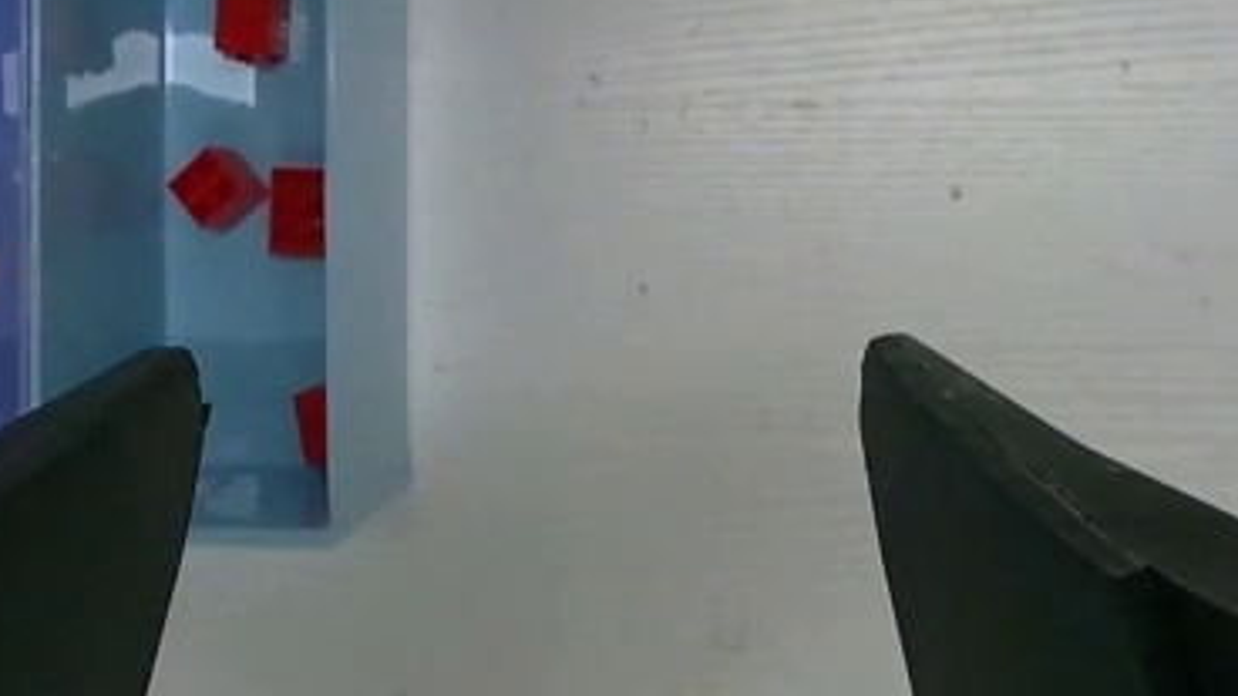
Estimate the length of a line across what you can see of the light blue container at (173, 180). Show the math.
Real size ≈ 9.1 cm
Edge pixels: (31, 181), (404, 179)
Size in the image = √((404 − 31)² + (181 − 179)²) = 373 px
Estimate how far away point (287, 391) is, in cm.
36.8
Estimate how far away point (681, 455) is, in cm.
35.9
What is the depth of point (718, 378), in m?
0.358
